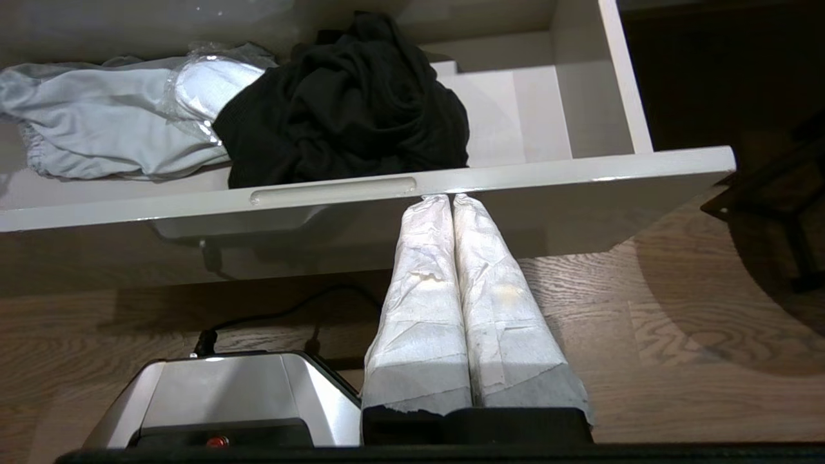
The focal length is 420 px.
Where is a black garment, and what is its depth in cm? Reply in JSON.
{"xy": [348, 113], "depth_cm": 39.3}
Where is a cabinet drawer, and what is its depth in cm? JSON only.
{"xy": [574, 184], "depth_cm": 29.8}
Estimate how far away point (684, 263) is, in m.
0.849
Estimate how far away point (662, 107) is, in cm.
93.5
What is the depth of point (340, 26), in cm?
53.2
